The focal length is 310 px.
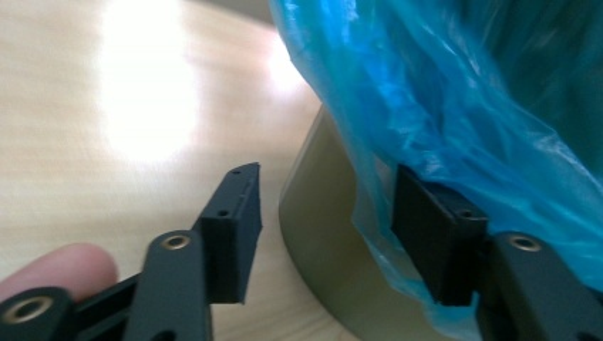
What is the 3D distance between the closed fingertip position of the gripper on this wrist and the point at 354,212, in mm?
15

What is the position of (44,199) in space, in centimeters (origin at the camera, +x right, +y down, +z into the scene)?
(-11.3, 1.3, 13.5)

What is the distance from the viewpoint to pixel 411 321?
137mm

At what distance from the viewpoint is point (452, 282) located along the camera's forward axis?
72mm

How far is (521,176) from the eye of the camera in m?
0.080

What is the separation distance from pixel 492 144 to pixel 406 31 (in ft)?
0.129

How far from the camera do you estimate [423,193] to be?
8.2 centimetres

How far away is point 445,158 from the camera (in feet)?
0.279

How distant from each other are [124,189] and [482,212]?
0.159 meters

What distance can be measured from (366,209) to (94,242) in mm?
116

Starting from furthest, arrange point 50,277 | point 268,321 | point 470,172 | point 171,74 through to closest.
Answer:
point 171,74
point 268,321
point 470,172
point 50,277

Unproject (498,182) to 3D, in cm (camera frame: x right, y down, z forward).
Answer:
(5.2, 0.3, 8.1)

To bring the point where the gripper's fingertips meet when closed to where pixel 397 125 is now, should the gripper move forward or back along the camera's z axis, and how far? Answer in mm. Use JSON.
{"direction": "back", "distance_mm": 26}

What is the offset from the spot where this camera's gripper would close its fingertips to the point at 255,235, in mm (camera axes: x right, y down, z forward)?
(-24, 12, -19)

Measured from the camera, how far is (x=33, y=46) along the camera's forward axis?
0.678 ft

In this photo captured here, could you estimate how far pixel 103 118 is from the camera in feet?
0.616

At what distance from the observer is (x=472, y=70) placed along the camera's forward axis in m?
0.096

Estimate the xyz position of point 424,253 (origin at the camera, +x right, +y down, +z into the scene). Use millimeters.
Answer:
(32, 22, 81)

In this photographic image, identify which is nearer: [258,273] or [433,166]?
[433,166]

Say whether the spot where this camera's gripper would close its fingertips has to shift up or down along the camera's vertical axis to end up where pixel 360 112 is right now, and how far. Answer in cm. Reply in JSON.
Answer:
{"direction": "up", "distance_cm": 2.4}

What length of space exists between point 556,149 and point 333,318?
125 millimetres

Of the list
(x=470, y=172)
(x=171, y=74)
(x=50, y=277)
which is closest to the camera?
(x=50, y=277)

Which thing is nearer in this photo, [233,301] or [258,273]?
[233,301]

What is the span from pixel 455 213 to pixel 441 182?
16 millimetres

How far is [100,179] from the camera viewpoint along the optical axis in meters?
0.155

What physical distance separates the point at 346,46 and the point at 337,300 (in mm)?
123

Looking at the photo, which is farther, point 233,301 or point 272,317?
point 272,317
